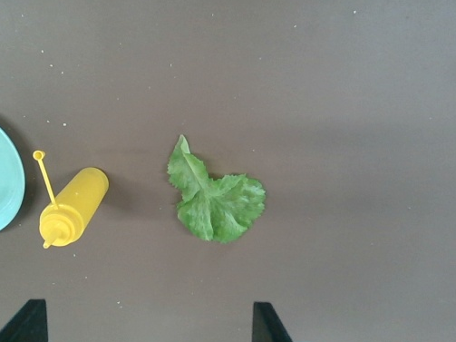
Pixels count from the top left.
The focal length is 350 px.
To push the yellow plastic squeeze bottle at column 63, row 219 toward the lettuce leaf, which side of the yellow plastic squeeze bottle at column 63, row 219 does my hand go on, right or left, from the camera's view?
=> left
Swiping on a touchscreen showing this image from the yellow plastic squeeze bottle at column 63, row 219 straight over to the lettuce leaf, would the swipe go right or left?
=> right
